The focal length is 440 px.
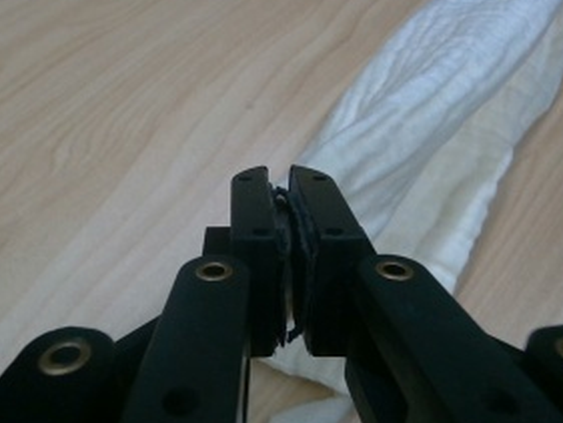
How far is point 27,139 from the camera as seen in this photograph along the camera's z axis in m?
0.196

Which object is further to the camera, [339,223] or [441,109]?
[441,109]

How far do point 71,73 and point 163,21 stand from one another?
0.060 metres

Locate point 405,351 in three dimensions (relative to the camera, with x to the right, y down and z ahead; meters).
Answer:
(0.017, 0.019, 0.060)

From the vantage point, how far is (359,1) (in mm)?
253

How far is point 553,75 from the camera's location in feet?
0.729

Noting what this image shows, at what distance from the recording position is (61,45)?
22.9cm

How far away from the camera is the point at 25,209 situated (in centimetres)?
17.6

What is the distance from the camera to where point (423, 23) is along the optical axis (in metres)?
0.236

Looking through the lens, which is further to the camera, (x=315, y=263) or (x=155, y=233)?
(x=155, y=233)

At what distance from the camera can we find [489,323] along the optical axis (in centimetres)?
16.0

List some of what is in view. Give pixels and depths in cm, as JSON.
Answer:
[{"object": "cloth", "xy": [445, 99], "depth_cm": 20.1}]

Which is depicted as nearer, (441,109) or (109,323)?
(109,323)

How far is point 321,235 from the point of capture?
0.083m

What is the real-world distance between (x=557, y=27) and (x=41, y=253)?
0.275 meters

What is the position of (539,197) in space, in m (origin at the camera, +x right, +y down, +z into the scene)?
(0.106, -0.006, 0.188)

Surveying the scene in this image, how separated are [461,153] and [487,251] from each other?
0.151ft

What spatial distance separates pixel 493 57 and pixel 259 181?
16.4cm
